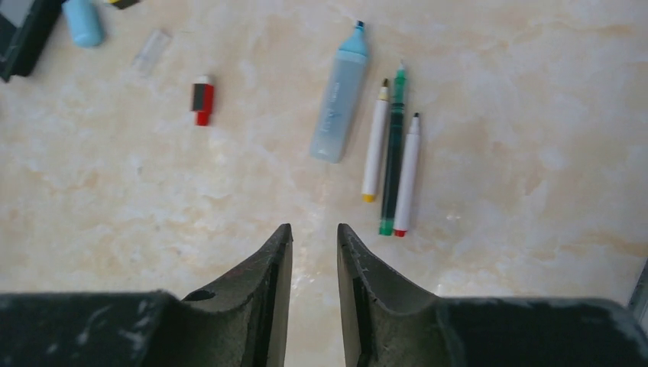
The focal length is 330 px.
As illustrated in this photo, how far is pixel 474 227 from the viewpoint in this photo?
8.84 inches

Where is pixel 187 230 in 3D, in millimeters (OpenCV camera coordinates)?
(-119, 39, 286)

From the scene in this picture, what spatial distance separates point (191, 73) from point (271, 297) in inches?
10.11

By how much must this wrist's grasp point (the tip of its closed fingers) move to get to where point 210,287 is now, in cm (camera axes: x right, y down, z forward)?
(-2.4, 0.4, -6.9)

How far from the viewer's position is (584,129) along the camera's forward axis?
0.21m

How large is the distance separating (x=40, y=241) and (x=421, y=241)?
1.221 feet

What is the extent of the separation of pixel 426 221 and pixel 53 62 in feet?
1.26

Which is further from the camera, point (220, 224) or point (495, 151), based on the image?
point (220, 224)

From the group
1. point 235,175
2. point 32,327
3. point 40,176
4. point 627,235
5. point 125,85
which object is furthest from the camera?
point 40,176

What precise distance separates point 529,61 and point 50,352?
0.863 feet

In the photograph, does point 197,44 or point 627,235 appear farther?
point 197,44

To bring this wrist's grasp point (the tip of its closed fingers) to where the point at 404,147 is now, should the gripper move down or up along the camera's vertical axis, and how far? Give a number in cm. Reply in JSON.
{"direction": "up", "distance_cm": 4.7}

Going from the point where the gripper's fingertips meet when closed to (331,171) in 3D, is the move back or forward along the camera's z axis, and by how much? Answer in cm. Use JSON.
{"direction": "forward", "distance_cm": 10.2}

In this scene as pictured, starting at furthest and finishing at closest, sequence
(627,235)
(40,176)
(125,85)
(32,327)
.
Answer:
(40,176) → (125,85) → (627,235) → (32,327)

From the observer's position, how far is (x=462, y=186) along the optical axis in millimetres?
226

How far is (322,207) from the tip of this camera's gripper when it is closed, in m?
0.10

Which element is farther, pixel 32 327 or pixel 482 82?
pixel 482 82

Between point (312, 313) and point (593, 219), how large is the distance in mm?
201

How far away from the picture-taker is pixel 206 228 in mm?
280

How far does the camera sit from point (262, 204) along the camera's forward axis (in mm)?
266

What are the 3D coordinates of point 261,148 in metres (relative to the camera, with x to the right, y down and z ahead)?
(-0.050, -0.030, 0.266)

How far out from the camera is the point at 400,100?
0.23m

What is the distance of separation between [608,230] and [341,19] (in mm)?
229

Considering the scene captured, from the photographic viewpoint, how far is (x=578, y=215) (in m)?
0.21

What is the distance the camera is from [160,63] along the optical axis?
291 millimetres

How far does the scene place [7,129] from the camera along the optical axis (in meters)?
0.34

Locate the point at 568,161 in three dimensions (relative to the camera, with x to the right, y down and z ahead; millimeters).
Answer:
(156, -16, 209)
